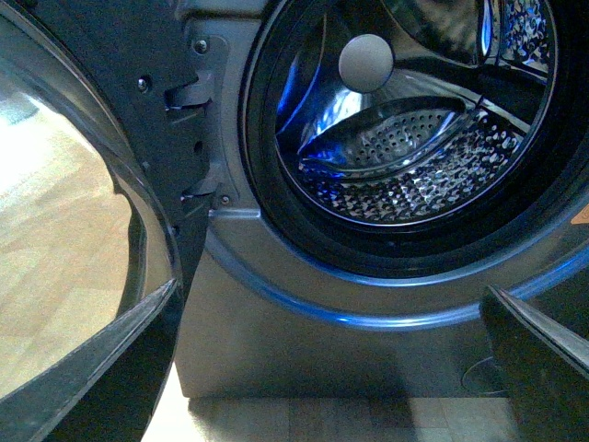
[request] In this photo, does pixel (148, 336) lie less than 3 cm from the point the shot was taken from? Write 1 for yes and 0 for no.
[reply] 0
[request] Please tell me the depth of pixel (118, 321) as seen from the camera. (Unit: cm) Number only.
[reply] 8.0
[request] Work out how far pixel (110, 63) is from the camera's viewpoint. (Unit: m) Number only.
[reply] 0.217
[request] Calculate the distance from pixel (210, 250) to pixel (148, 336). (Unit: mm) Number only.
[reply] 351
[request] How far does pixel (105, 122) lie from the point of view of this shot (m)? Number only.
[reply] 0.205
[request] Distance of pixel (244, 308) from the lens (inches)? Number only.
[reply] 19.4
